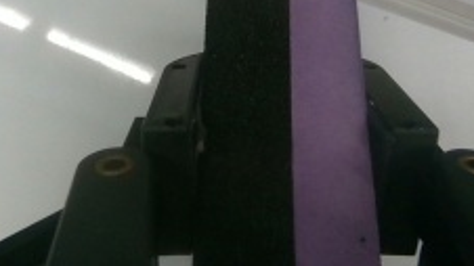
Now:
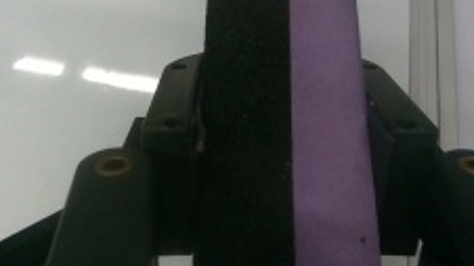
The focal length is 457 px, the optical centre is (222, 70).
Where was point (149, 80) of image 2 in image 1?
hidden
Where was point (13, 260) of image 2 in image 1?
on the gripper
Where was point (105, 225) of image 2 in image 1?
on the gripper
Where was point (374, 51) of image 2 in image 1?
out of view
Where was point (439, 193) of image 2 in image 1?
on the gripper
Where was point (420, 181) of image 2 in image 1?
on the gripper
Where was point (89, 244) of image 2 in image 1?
on the gripper
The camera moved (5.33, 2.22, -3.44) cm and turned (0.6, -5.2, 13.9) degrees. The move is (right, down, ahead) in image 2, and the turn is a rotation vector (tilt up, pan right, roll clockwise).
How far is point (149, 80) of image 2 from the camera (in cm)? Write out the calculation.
In image 1: hidden, so can't triangulate
Estimated depth ≈ 19.4 cm
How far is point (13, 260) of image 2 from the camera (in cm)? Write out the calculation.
In image 1: it moves with the camera, so can't triangulate
Estimated depth ≈ 6.4 cm
